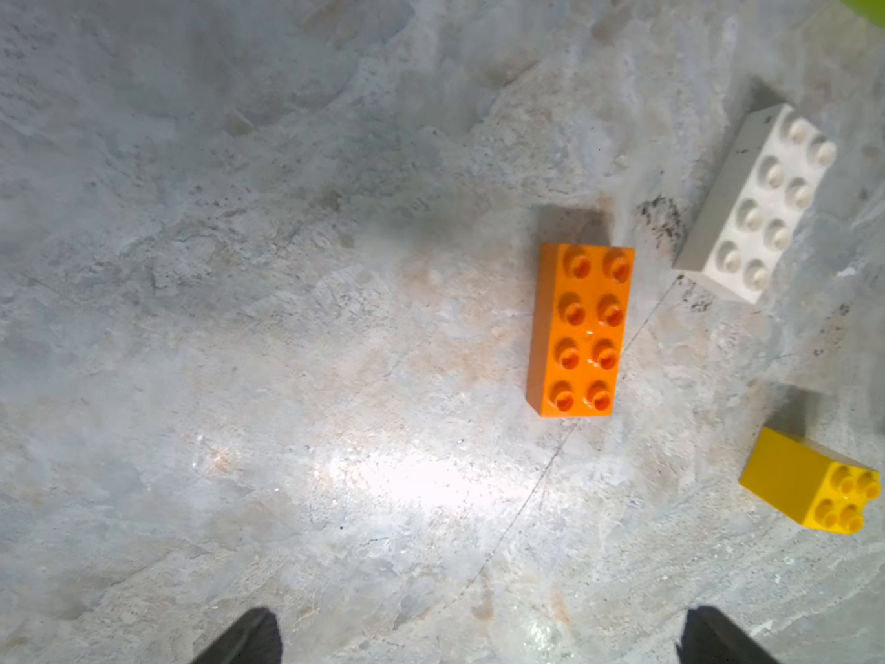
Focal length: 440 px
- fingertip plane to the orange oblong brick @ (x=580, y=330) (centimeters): 9.6
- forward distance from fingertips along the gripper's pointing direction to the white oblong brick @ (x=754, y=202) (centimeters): 11.9
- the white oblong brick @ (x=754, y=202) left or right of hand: right
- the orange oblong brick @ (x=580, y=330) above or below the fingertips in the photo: above
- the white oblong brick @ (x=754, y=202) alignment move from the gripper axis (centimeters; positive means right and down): (+10.7, -6.8)
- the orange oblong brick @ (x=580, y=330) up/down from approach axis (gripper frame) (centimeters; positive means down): -2.7
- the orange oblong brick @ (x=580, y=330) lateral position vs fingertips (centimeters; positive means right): +3.8
